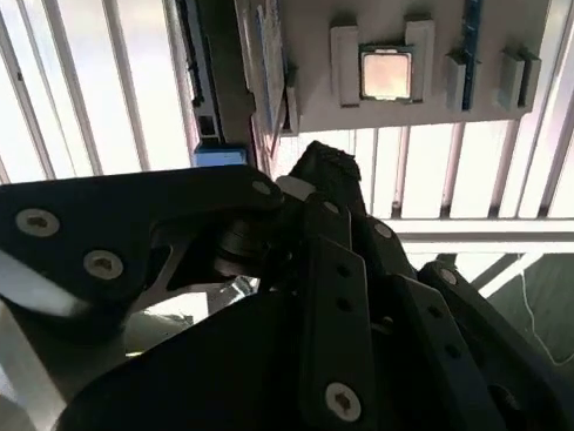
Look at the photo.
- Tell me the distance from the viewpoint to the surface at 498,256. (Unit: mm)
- Approximately 1456 millimetres.
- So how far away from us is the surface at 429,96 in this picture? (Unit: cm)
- Approximately 31 centimetres.
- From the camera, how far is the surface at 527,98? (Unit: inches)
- Approximately 12 inches.
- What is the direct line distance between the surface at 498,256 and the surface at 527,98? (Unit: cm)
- Approximately 129 centimetres.
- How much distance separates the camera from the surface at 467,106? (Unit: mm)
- Approximately 296 millimetres.
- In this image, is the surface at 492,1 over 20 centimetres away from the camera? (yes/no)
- Yes.
